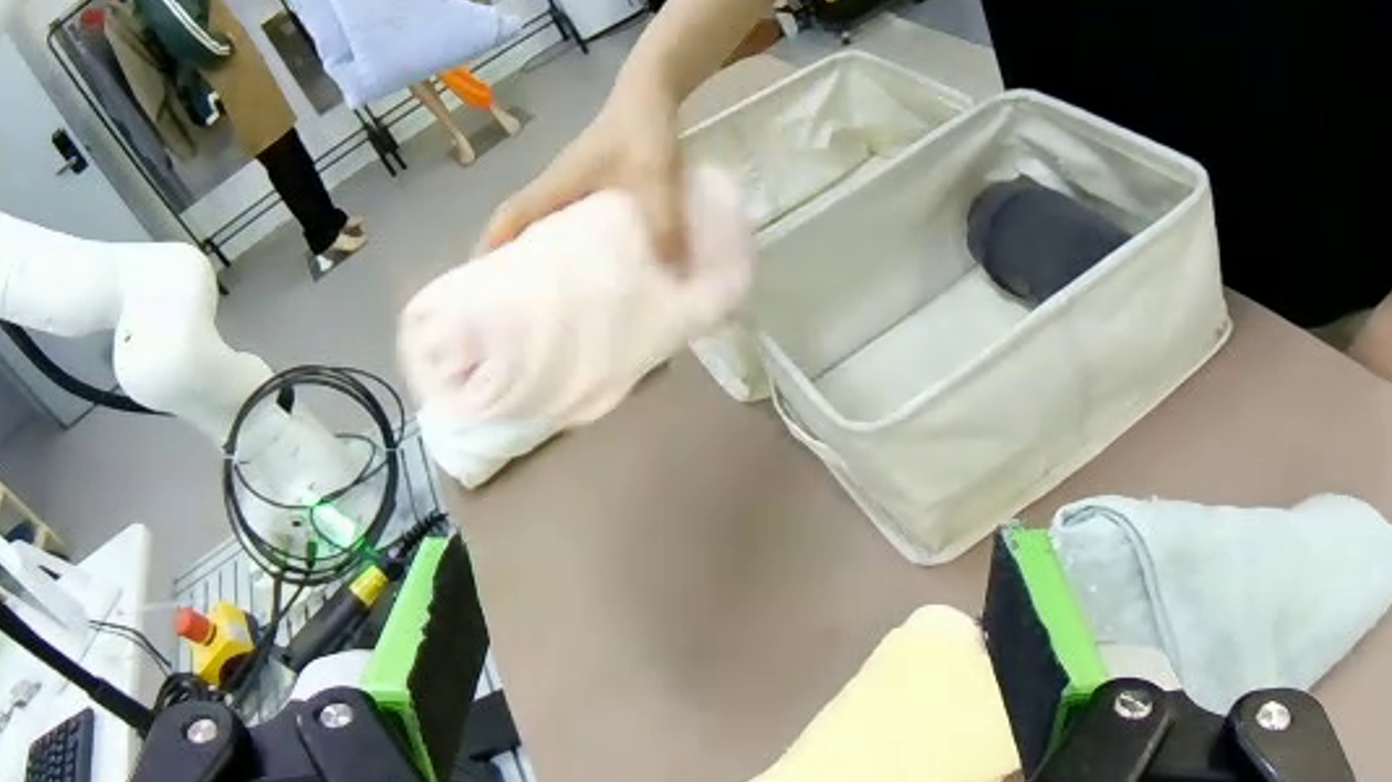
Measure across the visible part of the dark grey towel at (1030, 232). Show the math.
Physical size: about 9.6 cm
Edge pixels: (983, 268), (1084, 193)
Size in the image = sqrt((1084 - 983)^2 + (268 - 193)^2) = 126 px
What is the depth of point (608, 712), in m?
0.58
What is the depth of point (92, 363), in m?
3.66
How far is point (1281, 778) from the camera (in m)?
0.07
